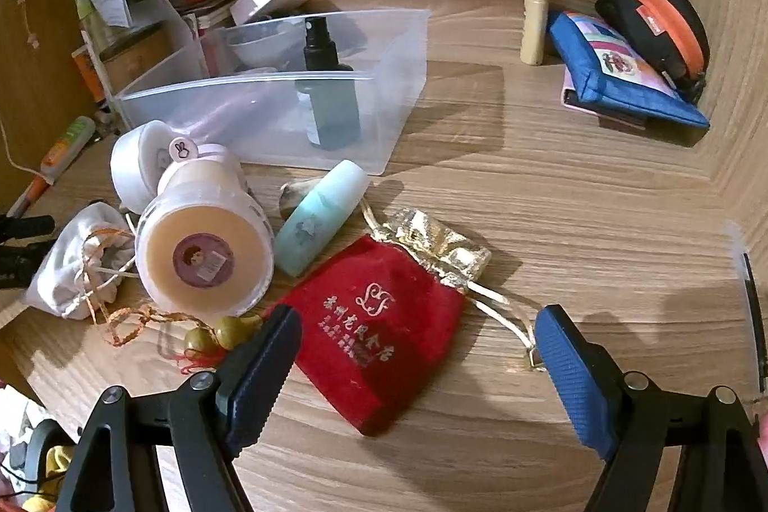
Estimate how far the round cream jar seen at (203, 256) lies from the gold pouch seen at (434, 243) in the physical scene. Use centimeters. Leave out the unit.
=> 10.4
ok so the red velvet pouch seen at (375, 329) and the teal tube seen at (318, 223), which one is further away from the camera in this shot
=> teal tube
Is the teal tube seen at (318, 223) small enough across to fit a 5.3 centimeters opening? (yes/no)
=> Yes.
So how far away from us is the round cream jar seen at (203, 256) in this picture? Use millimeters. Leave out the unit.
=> 129
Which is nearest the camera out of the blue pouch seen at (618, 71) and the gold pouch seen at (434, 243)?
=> gold pouch
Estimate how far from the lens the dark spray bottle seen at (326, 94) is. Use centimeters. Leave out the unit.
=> 18.0
